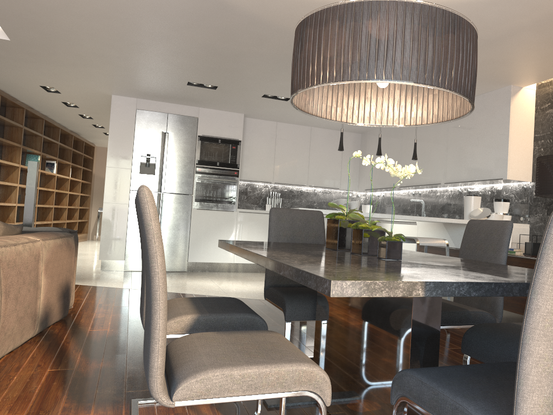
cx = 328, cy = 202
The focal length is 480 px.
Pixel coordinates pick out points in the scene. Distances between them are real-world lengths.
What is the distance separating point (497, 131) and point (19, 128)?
7.38 m

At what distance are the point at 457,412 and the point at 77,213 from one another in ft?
39.2

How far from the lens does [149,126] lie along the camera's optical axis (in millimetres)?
6958

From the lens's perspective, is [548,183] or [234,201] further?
[234,201]

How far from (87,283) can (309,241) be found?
3.70 m

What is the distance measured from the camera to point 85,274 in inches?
246

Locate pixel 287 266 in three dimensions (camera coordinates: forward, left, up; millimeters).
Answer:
(1444, 125, -194)

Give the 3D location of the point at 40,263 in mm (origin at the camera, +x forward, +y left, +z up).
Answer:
(3054, 1855, -390)

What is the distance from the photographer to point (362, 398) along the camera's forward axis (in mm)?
1912

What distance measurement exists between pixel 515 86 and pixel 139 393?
15.3ft

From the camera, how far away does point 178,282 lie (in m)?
6.05

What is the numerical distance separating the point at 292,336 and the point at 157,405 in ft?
4.98

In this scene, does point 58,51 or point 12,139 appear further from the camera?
point 12,139

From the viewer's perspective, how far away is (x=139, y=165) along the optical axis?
6.90m

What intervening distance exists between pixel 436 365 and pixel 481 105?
4.53 m

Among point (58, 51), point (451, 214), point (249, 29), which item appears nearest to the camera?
point (249, 29)

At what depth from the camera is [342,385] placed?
6.87 feet

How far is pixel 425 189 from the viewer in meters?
7.13

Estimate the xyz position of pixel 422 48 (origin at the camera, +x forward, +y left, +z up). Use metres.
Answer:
(1.72, -0.34, 0.56)

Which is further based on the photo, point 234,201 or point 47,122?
point 47,122

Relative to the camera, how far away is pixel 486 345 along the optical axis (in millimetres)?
1940

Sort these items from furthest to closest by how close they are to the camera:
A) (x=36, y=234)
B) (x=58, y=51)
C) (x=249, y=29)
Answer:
(x=58, y=51) → (x=249, y=29) → (x=36, y=234)

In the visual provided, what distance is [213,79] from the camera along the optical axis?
18.7ft
